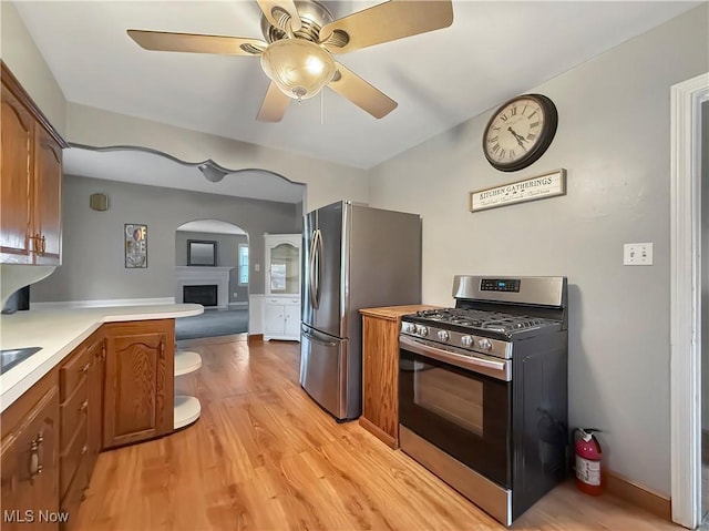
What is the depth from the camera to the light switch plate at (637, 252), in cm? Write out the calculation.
Edges: (623, 254), (653, 254)
Real span across the line of sight: about 15.2 cm
Span in the image = 653 - 623 = 30 px
Focal length: about 320 px
Distance = focal length * real span / span in the image = 320 * 15.2 / 30 = 162.1 cm
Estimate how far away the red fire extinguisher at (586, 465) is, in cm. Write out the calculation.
Edges: (588, 429), (588, 493)
Real span across the line of sight: about 34.1 cm
Span in the image = 493 - 429 = 64 px
Distance = focal length * real span / span in the image = 320 * 34.1 / 64 = 170.5 cm
